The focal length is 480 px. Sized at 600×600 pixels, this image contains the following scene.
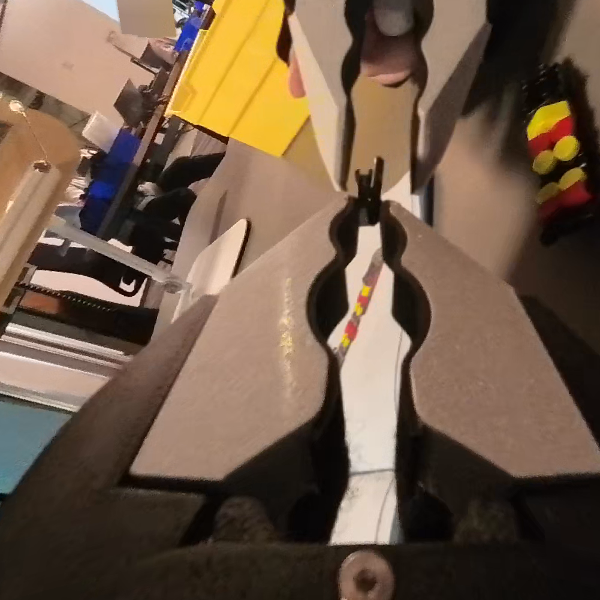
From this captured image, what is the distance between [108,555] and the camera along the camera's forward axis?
63 mm

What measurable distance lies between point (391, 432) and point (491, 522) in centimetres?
11.6

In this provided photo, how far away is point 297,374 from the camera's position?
81 mm

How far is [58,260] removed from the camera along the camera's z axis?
3.067 meters

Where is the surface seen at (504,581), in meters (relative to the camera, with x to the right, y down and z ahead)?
(0.022, 0.029, 0.051)

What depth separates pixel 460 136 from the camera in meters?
0.205

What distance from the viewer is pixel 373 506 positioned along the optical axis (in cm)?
16.7

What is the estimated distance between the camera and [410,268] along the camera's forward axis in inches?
4.00

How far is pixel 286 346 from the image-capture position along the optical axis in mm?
86

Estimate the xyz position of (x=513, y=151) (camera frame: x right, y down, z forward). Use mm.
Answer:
(83, -58, 170)

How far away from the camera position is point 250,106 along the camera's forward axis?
403mm

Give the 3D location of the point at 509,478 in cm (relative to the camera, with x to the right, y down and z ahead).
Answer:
(2.9, 2.3, 6.3)

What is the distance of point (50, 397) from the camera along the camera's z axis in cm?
307.8
